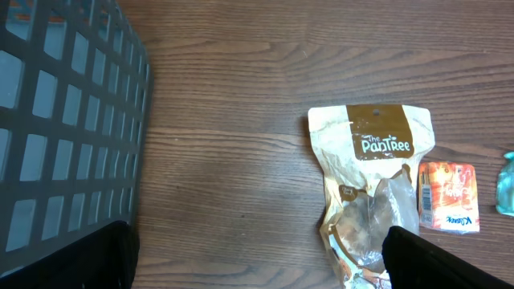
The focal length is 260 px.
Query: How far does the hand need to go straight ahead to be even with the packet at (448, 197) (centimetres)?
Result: The packet at (448, 197) is 16.4 centimetres ahead.
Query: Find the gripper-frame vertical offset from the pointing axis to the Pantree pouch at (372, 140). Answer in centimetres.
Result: For the arm to point straight at the Pantree pouch at (372, 140), its up/down shift in gripper coordinates is 4.6 centimetres down.
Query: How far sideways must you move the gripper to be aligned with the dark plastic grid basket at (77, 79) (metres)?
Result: 0.122 metres to the left, more or less.
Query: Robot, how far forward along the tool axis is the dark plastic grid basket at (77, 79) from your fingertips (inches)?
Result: Still 4.2 inches.
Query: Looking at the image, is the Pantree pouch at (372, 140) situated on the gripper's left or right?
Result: Easy: right.
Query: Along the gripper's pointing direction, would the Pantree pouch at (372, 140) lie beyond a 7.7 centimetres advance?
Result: Yes
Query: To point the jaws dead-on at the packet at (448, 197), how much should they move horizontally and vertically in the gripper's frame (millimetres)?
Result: Aligning the claw with the packet at (448, 197) in the tool frame takes 214 millimetres to the right and 108 millimetres down.
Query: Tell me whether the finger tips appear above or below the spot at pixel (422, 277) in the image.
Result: In the image, the finger tips are above the spot at pixel (422, 277).
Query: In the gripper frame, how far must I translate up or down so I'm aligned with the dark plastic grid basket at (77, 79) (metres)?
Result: The TCP, moving up or down in the tool frame to center on the dark plastic grid basket at (77, 79), needs to go 0.035 metres up.
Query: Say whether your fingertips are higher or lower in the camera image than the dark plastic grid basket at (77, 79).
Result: In the camera image, the fingertips appear lower than the dark plastic grid basket at (77, 79).
